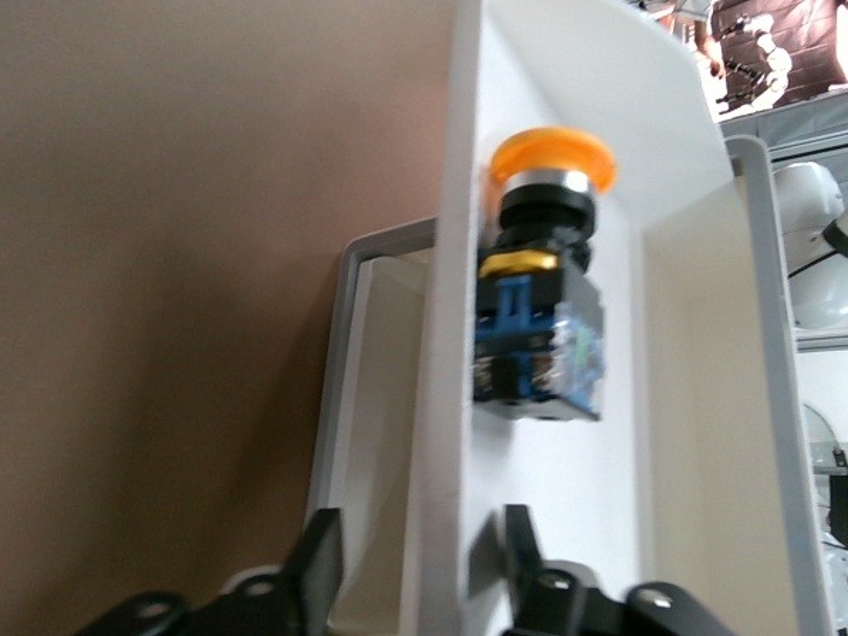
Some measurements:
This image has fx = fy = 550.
Does the end effector need a leftward or rightward shift to align with the tiny orange-capped push-button at (563, 148)? Answer: Right.
Self-check: in my camera frame, up or down to aim at the tiny orange-capped push-button at (563, 148)? Answer: Up.
